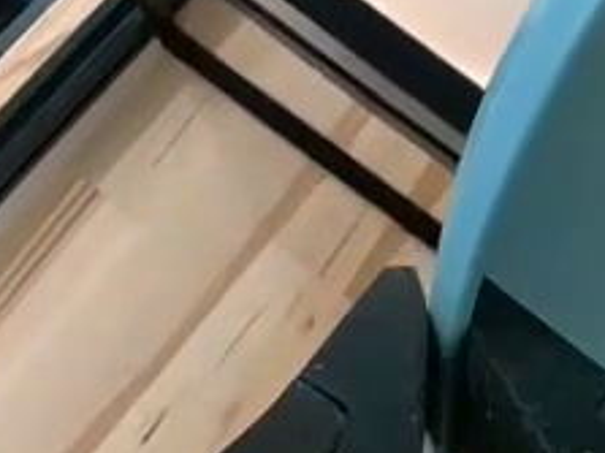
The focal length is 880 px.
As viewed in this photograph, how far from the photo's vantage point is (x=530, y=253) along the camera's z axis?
0.348 feet

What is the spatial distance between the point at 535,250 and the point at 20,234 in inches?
11.71

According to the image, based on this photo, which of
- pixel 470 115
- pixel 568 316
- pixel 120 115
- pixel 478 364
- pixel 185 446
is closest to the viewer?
pixel 478 364

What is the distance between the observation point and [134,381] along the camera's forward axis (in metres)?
0.356

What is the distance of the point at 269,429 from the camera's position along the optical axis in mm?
68

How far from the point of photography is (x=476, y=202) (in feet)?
0.290

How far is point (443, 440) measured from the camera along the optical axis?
9.4cm

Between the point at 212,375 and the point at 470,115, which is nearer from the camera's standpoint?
the point at 470,115

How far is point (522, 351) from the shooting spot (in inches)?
3.20

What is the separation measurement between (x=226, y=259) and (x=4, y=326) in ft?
0.299

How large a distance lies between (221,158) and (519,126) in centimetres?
29.4

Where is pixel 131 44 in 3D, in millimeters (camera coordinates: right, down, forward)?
(-72, -77, 374)

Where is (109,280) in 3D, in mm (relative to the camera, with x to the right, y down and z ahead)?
(-77, 21, 363)

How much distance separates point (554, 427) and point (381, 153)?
1.009 ft

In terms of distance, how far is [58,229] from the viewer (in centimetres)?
36.7

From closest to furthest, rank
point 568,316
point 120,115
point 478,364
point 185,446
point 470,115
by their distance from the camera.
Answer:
point 478,364
point 568,316
point 470,115
point 185,446
point 120,115

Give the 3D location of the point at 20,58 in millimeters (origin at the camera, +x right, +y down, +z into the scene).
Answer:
(-118, -71, 373)

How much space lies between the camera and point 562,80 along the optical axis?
0.081m

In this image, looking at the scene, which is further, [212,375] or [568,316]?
[212,375]

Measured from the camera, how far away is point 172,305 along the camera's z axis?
14.21 inches

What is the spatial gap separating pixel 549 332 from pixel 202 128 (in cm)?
30.0

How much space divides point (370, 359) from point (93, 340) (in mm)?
295
